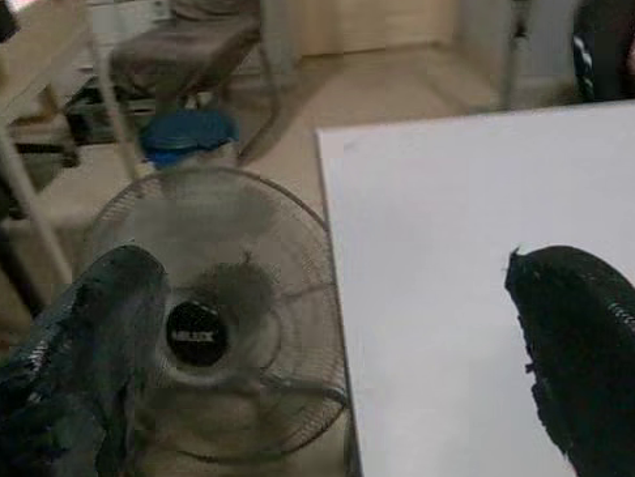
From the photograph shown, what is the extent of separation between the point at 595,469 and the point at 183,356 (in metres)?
0.701

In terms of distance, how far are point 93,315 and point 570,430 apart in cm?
7.4

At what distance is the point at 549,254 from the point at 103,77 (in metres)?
1.350

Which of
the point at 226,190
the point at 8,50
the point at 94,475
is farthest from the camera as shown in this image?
the point at 8,50

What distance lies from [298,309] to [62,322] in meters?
0.682

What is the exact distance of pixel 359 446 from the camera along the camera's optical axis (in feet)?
0.751

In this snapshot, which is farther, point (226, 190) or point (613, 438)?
point (226, 190)

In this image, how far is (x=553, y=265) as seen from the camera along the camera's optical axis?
0.284 ft

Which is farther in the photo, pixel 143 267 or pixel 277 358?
pixel 277 358

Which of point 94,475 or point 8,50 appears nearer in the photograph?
point 94,475

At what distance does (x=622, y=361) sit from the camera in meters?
0.072

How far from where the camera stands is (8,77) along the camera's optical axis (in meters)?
0.854

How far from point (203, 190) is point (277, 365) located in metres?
0.265

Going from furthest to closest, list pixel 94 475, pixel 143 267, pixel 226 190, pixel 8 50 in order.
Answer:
pixel 8 50 > pixel 226 190 > pixel 143 267 > pixel 94 475

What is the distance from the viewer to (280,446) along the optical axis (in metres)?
0.830

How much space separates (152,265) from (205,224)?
2.198ft

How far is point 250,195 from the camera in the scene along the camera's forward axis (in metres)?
0.725

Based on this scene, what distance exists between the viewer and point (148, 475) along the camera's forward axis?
3.067ft

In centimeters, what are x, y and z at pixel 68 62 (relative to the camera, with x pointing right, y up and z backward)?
(-50.6, 35.8, -105.2)

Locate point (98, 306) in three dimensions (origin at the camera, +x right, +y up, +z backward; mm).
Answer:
(-31, -10, -76)

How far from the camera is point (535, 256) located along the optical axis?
9.2 centimetres

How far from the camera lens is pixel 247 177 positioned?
0.713 meters

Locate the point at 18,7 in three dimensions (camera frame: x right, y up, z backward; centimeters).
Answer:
(-52.6, 40.8, -90.6)
